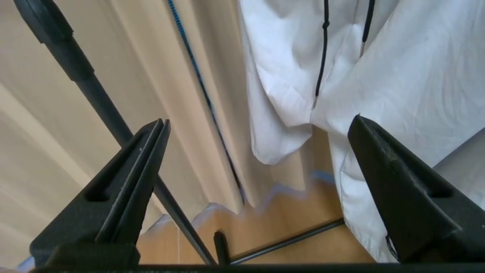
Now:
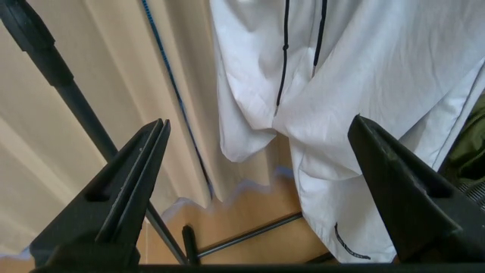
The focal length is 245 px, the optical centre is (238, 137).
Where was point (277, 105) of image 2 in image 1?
[316, 96]
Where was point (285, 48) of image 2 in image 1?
[325, 26]
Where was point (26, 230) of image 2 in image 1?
hidden
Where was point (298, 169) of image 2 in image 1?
[339, 171]
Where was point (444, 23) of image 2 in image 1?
out of view
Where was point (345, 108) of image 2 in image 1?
[405, 91]
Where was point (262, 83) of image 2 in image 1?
[297, 73]
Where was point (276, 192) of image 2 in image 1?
[313, 197]
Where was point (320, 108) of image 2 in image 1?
[371, 94]
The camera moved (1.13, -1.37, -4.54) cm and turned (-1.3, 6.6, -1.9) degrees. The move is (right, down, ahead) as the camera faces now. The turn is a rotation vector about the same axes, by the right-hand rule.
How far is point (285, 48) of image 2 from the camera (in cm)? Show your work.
Same point in image 1: (325, 26)
Lens distortion: small
Without the rotation = (325, 26) rotated by (1.3, -6.6, 1.9) degrees = (299, 26)
Parallax in y = 26 - 48 = -22 px
Pixels from centre = 26 - 137 = -111 px
Depth = (focal length * move down - pixels from centre * move ahead) / parallax = (245 * (-1.37) - (-111) * (-4.54)) / (-22) = (-335.65 - 503.94) / (-22) = -839.59 / (-22) = 38.2 cm
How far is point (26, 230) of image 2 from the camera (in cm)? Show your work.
Same point in image 1: hidden, so can't triangulate
Estimated depth: about 81.9 cm
